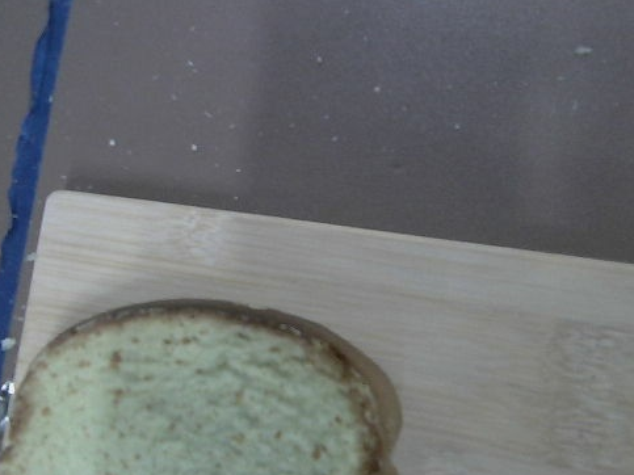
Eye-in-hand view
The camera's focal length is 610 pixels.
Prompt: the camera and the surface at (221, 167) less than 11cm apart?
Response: no

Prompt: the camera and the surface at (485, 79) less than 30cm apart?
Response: yes

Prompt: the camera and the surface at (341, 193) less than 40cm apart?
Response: yes

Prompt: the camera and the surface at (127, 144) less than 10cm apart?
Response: no

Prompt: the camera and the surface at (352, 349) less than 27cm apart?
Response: yes

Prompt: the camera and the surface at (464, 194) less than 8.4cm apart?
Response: no

